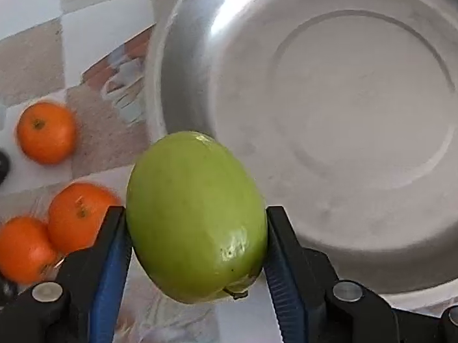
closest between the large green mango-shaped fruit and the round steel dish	the large green mango-shaped fruit
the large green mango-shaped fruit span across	3.7 centimeters
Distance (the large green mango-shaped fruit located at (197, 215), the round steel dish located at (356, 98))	14.9 centimeters
